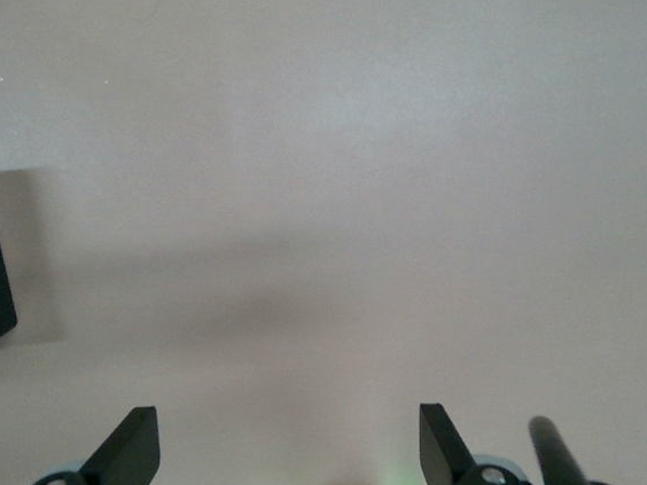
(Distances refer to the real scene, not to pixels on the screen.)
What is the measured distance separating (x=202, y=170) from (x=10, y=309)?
34.4 cm

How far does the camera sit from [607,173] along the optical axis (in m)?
0.612

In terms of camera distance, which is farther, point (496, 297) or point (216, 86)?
point (496, 297)

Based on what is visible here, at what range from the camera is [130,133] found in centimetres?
59.8

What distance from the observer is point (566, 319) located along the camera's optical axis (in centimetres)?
64.9

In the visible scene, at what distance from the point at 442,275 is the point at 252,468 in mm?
421

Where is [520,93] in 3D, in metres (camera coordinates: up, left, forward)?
(0.198, -0.261, 0.593)

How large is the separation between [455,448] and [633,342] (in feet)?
2.275

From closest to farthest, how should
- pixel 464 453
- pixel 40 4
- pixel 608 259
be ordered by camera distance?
pixel 464 453 → pixel 40 4 → pixel 608 259

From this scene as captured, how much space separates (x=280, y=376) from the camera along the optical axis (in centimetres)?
66.1

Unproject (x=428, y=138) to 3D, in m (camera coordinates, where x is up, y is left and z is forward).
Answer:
(0.141, -0.141, 0.602)

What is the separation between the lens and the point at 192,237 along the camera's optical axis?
62.3 centimetres

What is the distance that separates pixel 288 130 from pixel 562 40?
376 mm

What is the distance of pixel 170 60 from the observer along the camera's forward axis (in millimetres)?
582

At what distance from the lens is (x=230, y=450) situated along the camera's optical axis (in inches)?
26.89

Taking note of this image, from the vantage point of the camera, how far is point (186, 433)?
677mm

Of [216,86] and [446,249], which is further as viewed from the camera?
[446,249]

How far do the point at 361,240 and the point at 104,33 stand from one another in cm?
43.6

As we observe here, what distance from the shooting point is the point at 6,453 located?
0.680 metres

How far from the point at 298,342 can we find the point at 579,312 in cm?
41.4

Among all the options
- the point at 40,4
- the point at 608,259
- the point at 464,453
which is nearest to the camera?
the point at 464,453

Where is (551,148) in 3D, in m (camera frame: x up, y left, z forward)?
(0.128, -0.309, 0.606)
